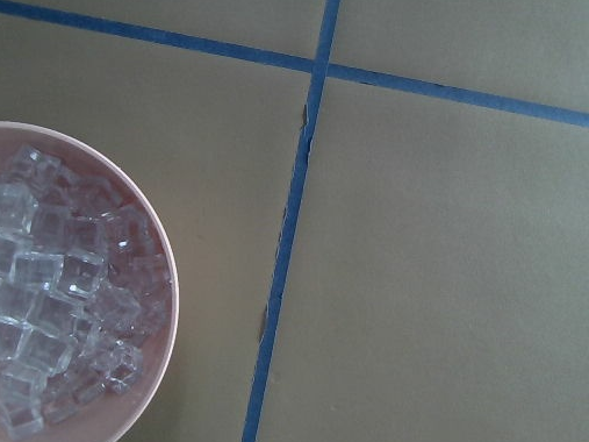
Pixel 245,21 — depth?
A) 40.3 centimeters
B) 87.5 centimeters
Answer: A) 40.3 centimeters
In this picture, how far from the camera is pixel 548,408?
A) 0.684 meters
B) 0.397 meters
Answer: B) 0.397 meters
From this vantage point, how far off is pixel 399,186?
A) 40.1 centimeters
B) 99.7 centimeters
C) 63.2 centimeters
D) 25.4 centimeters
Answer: A) 40.1 centimeters
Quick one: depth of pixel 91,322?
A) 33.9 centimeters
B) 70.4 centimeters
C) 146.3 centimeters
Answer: A) 33.9 centimeters
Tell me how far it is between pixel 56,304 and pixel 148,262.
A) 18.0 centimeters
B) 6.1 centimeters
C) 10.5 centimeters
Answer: B) 6.1 centimeters
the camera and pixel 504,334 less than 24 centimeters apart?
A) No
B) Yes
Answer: A) No
